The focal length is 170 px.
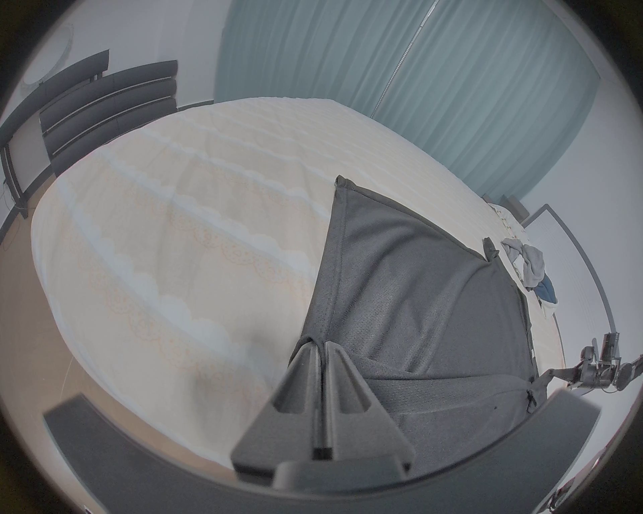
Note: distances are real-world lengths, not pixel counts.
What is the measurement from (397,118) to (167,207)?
160.9 cm

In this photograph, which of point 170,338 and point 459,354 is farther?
point 459,354

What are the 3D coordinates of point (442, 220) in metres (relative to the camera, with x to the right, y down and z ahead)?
(0.256, -0.077, 0.315)

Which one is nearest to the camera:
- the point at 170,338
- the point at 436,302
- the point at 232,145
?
the point at 170,338

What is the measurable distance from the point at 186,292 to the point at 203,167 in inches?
5.89

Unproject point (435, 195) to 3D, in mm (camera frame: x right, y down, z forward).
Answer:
(307, -165, 399)

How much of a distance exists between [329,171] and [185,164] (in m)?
0.193

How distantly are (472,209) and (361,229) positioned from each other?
0.704 meters

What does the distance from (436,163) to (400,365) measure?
1196mm

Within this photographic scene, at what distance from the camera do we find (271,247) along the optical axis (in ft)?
0.457

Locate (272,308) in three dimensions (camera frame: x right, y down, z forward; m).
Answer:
(-0.033, 0.035, 0.114)

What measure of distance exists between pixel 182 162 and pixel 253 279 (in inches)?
6.99

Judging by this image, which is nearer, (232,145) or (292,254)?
(292,254)

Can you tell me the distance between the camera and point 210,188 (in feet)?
0.490

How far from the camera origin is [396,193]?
0.944 feet

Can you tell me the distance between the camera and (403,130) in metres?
1.131

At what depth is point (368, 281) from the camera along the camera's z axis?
15.4 cm

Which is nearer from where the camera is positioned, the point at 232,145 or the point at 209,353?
the point at 209,353

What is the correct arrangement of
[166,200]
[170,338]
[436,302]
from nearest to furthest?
[170,338], [166,200], [436,302]

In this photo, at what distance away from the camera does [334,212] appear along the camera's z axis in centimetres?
18.9

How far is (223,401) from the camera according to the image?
0.240 feet

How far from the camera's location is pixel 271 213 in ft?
0.524

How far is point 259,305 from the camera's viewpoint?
0.111 m
